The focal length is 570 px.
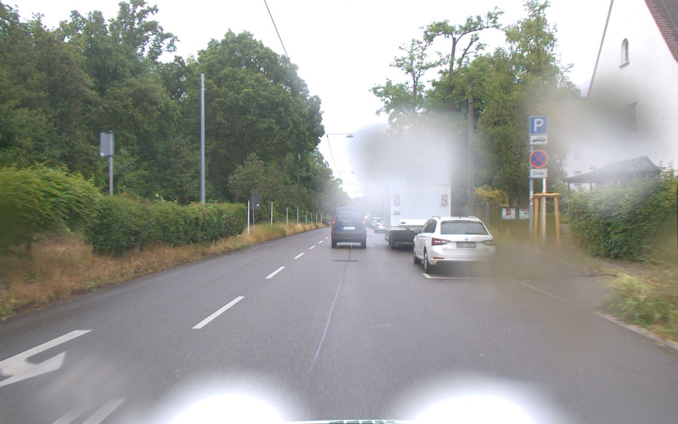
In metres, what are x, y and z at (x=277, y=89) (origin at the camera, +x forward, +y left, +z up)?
(51.14, 6.04, 10.21)

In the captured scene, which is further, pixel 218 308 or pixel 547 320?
pixel 218 308

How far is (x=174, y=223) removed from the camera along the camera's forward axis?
60.3 ft

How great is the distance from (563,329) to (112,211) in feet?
34.8

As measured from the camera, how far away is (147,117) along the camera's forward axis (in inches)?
1460

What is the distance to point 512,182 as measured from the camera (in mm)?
37653

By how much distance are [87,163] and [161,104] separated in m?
10.1

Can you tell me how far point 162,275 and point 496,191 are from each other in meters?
35.5

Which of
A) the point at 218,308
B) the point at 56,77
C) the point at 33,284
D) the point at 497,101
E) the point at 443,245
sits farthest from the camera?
the point at 497,101

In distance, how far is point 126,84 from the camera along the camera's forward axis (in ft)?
114

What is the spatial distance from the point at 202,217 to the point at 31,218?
1129 cm

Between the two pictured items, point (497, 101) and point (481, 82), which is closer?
point (481, 82)

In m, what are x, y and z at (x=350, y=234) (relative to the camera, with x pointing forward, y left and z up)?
(25.24, -0.28, -1.09)

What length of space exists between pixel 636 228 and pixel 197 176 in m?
34.0

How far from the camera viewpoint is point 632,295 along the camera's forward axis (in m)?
8.40

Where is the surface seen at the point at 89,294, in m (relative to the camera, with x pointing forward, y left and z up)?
(11.36, 5.08, -1.63)

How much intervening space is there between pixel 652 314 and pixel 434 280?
656cm

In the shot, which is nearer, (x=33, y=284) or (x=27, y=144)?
(x=33, y=284)

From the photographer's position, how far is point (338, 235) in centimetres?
2525

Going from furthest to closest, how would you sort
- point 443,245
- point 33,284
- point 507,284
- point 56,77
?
1. point 56,77
2. point 443,245
3. point 507,284
4. point 33,284

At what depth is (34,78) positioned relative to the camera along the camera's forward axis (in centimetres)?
2299

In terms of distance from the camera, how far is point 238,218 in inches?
1061

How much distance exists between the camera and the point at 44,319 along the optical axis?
344 inches
